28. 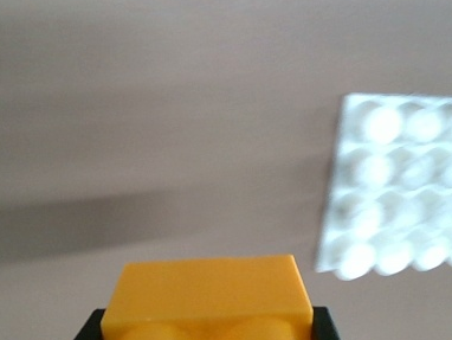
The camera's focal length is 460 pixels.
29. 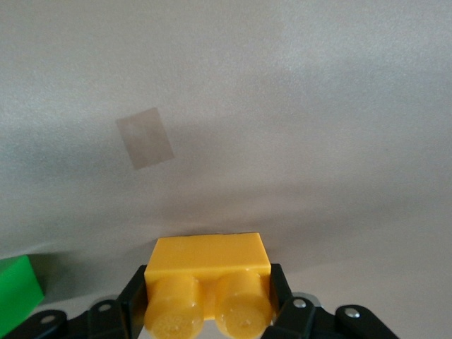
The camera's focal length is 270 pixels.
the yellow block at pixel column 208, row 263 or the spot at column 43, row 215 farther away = The spot at column 43, row 215
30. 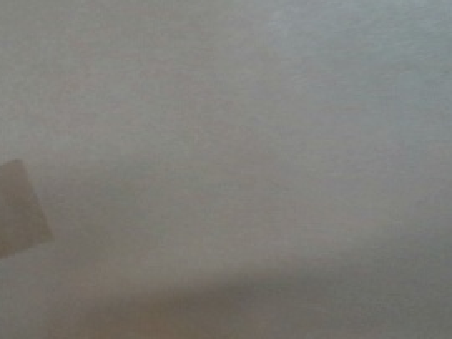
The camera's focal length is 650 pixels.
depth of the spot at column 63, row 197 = 218 mm
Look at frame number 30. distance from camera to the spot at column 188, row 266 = 226 mm
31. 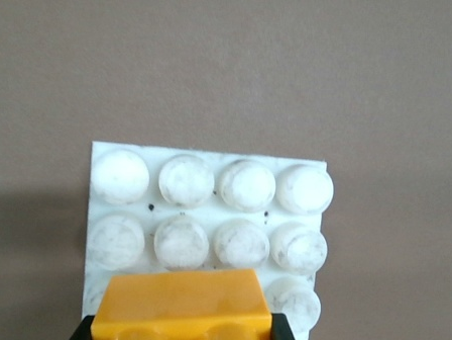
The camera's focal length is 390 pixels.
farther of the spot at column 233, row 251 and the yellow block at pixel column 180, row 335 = The spot at column 233, row 251
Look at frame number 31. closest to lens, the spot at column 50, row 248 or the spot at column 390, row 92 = The spot at column 50, row 248
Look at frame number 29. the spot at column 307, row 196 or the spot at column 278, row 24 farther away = The spot at column 307, row 196
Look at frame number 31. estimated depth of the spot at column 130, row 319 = 134 mm
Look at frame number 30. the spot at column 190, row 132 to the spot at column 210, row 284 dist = 54 mm
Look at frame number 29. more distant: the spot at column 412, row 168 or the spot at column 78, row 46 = The spot at column 412, row 168
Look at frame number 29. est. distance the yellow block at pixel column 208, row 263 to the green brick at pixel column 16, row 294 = 109 mm
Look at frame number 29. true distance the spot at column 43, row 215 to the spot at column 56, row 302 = 59 mm
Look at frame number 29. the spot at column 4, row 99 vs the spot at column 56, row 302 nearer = The spot at column 4, row 99
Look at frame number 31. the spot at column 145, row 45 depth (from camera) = 204 mm
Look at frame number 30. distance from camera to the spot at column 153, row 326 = 226 mm
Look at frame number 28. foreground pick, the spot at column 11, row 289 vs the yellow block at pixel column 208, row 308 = The yellow block at pixel column 208, row 308
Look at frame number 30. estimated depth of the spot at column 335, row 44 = 227 mm
